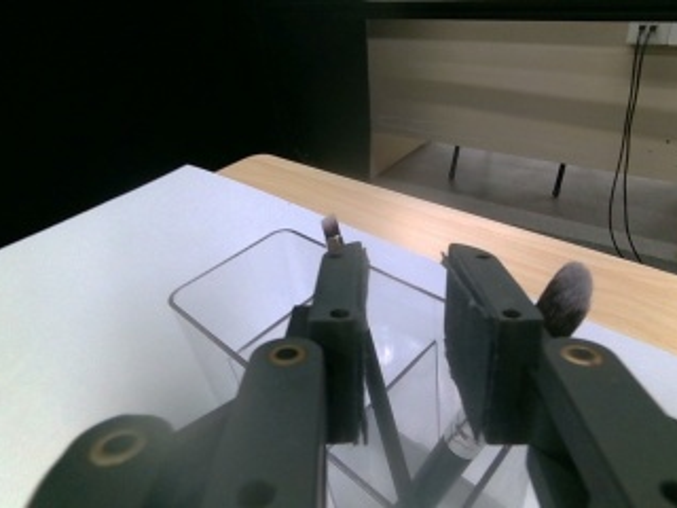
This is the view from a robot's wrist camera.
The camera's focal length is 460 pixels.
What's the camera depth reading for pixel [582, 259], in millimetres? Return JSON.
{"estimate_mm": 345}
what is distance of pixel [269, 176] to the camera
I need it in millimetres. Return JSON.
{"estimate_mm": 557}
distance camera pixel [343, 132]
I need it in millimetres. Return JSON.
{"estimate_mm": 1341}
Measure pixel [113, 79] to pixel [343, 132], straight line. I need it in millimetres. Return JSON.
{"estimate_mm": 597}
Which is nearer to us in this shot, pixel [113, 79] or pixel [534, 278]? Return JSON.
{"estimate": "pixel [534, 278]"}
